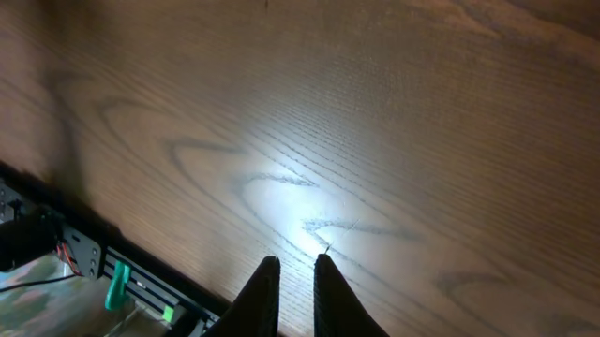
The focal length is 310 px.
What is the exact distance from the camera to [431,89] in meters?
0.256

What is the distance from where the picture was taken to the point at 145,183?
1.265ft

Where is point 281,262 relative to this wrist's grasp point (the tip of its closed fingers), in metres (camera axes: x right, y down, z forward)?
(-0.018, 0.074, 0.253)

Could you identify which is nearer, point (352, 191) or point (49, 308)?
point (352, 191)

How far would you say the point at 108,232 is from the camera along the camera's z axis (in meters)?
0.433

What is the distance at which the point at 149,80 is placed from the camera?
1.134 feet

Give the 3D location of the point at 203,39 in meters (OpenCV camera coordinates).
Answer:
(-0.096, -0.131, 0.312)

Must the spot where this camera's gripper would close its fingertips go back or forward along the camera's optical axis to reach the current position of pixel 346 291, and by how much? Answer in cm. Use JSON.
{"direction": "back", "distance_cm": 2.5}

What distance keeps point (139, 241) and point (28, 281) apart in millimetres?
146

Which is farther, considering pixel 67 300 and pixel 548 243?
pixel 67 300

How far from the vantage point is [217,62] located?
1.026 ft

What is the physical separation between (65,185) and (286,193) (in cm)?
34.6

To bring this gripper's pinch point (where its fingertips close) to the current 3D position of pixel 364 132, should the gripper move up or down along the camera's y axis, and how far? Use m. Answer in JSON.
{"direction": "up", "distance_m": 0.067}

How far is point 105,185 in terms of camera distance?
1.348 ft

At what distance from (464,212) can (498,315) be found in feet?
0.355

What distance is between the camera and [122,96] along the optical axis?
14.31 inches

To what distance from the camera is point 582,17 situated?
0.703 feet

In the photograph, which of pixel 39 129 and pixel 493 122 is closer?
pixel 493 122

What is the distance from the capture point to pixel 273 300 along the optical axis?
2.84 inches

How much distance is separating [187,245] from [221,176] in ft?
0.372

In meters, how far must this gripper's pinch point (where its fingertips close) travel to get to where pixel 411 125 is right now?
0.213

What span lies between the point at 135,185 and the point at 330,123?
27.0 cm

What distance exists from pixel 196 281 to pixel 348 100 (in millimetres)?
303

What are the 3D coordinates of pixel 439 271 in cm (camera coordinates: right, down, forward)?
(13.7, 10.1, 29.1)

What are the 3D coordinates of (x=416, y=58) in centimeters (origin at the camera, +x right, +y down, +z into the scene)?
(10.0, -9.1, 25.4)
